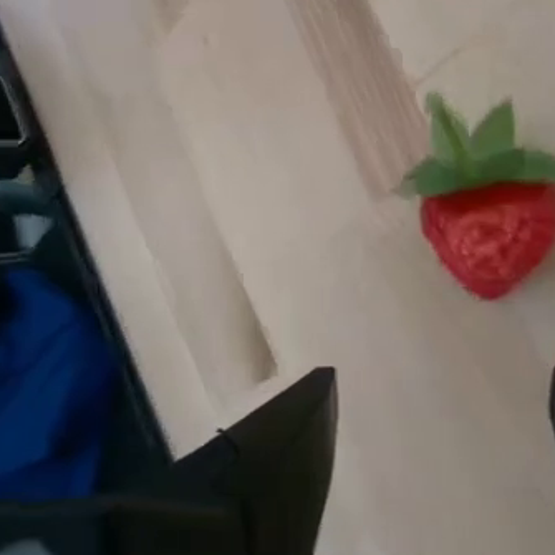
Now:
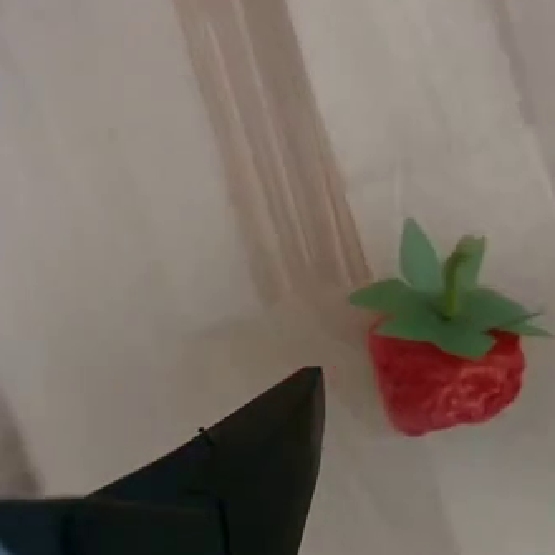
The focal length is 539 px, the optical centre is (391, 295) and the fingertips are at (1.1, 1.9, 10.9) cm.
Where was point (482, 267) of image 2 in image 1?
[516, 129]
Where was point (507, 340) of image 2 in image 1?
[515, 190]
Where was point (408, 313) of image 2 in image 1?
[437, 184]
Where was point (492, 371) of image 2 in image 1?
[499, 221]
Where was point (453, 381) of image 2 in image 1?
[458, 232]
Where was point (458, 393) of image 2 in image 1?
[466, 243]
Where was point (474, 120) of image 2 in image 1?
out of view
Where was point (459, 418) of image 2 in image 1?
[482, 268]
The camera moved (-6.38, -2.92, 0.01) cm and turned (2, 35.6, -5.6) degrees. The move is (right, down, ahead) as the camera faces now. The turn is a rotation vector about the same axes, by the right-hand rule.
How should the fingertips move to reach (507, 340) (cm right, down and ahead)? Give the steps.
Match in image 1: (515, 190)
Lens distortion: small
With the camera's turn undone = (515, 190) rotated by (-2, -35.6, 5.6) degrees = (177, 201)
Parallax in x = 177 - 507 = -330 px
Pixels from centre = 177 - 391 = -214 px
Depth = (focal length * move right - pixels from centre * move ahead) / parallax = (539 * (-6.38) - (-214) * 0.01) / (-330) = (-3438.82 - (-2.14)) / (-330) = -3436.68 / (-330) = 10.4 cm
Right of the camera = (x - centre x) * depth / focal length = (507 - 391) * 10.4 / 539 = 2.2 cm
Down from the camera = (y - centre y) * depth / focal length = (340 - 295) * 10.4 / 539 = 0.9 cm
Offset = (right, down, depth) - fingertips = (2.2, 0.9, 10.4) - (1.1, 1.9, 10.9) = (1.1, -1.0, -0.5) cm
Would closing now pinch that exact spot? maybe
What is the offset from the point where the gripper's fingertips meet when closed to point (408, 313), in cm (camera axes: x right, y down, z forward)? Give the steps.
Match in image 1: (437, 184)
Lens distortion: small
With the camera's turn undone = (437, 184) rotated by (-2, -35.6, 5.6) degrees = (85, 176)
Parallax in x = 85 - 408 = -323 px
Pixels from centre = 85 - 391 = -306 px
Depth = (focal length * move right - pixels from centre * move ahead) / parallax = (539 * (-6.38) - (-306) * 0.01) / (-323) = (-3438.82 - (-3.06)) / (-323) = -3435.76 / (-323) = 10.6 cm
Right of the camera = (x - centre x) * depth / focal length = (408 - 391) * 10.6 / 539 = 0.3 cm
Down from the camera = (y - centre y) * depth / focal length = (313 - 295) * 10.6 / 539 = 0.4 cm
Offset = (right, down, depth) - fingertips = (0.3, 0.4, 10.6) - (1.1, 1.9, 10.9) = (-0.8, -1.5, -0.3) cm
Would closing now pinch that exact spot? maybe
